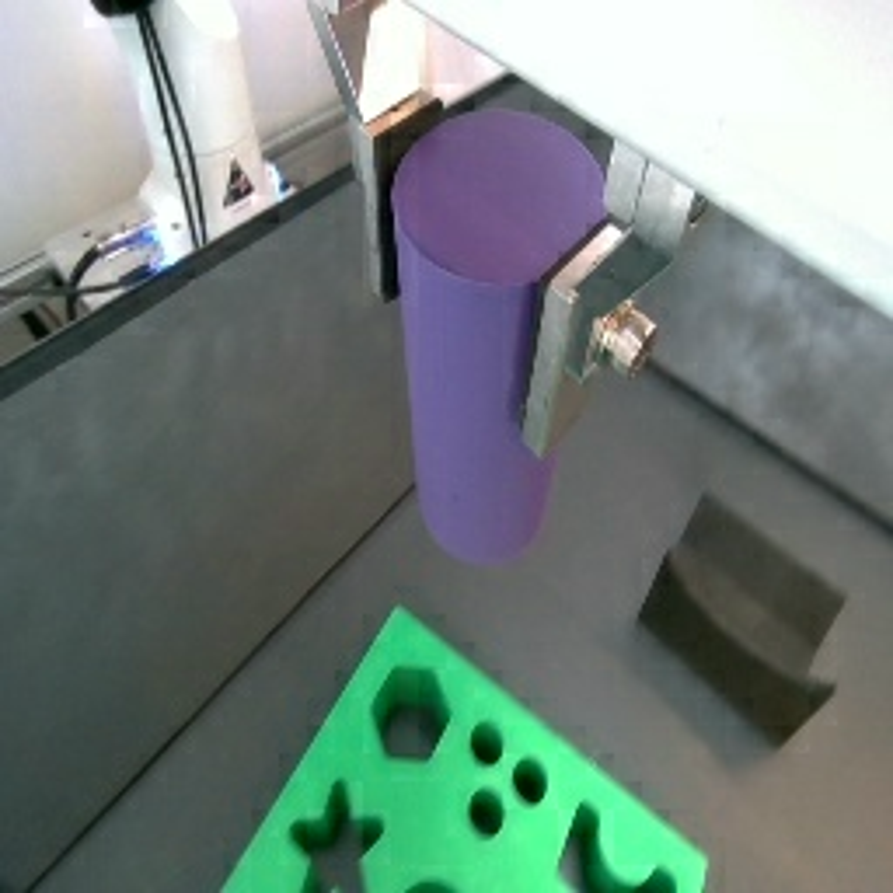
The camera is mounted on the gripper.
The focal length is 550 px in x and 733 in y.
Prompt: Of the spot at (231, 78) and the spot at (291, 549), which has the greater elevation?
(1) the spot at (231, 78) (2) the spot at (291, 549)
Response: 1

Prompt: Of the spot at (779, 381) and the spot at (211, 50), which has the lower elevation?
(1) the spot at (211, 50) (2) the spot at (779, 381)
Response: 2

